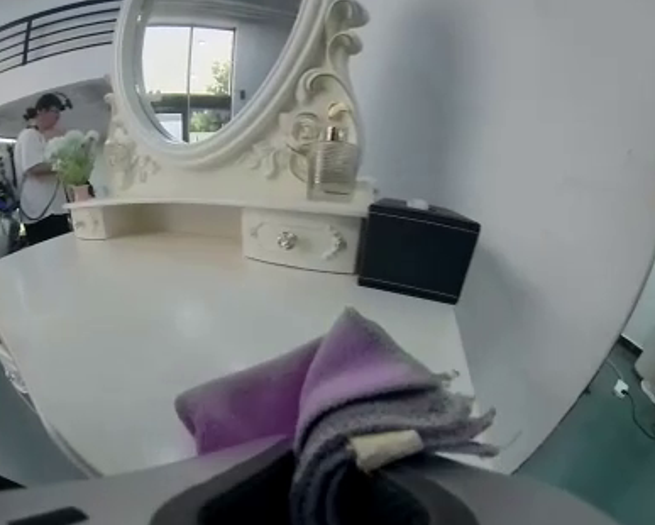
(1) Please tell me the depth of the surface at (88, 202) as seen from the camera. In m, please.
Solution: 0.441
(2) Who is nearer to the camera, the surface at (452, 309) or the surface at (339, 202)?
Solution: surface at (452, 309)
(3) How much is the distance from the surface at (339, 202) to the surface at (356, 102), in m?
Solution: 0.174
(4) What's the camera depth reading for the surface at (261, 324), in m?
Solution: 0.224
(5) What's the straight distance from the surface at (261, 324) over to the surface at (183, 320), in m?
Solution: 0.077
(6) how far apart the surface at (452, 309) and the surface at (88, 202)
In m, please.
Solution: 0.712
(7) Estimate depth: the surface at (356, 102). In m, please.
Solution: 0.372
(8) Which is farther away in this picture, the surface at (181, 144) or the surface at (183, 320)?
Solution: surface at (181, 144)
